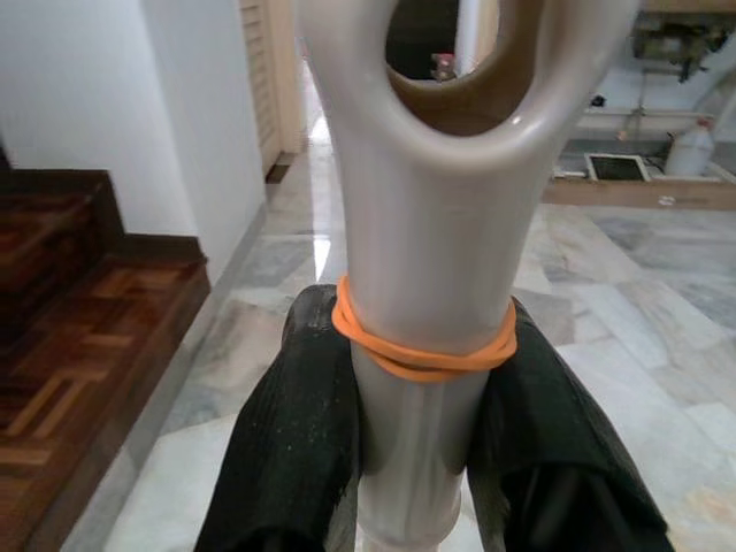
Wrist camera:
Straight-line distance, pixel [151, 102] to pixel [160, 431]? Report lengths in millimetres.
My estimate is 692 mm.

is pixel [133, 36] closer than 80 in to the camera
yes

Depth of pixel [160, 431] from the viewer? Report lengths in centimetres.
I'd say 98.0 cm.

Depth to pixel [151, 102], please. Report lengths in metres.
It's about 0.982 m away.

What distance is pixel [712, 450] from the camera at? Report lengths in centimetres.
96.0 cm from the camera.

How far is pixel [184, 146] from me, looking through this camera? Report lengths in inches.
43.0 in, roughly.

